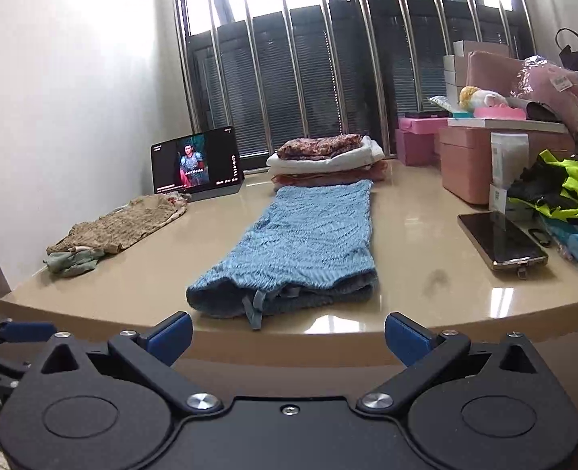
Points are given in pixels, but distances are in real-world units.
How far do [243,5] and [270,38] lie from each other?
6.30 inches

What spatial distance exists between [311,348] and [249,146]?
0.946 meters

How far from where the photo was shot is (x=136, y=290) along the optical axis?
35.6 centimetres

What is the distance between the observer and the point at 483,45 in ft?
1.860

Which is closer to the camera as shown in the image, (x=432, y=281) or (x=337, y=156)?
(x=432, y=281)

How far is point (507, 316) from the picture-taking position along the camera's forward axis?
20.1 cm

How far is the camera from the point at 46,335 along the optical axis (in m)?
0.191

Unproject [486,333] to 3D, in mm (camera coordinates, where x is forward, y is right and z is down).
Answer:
(206, 169, 83)

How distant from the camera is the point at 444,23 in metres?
0.706

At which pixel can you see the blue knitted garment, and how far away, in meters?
(302, 244), 0.392 meters

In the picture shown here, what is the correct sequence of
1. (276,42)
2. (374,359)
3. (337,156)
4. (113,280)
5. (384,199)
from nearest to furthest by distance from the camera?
(374,359), (113,280), (384,199), (337,156), (276,42)

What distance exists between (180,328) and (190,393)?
6.1cm

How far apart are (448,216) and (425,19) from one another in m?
0.792

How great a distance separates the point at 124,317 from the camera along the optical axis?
29.9cm

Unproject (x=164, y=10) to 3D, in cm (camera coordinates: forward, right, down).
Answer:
(91.3, -51.8, -94.5)

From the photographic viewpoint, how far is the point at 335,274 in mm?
292

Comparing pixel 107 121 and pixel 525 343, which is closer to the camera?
pixel 525 343

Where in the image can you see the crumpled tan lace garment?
(120, 226)

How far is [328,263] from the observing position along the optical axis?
323 millimetres
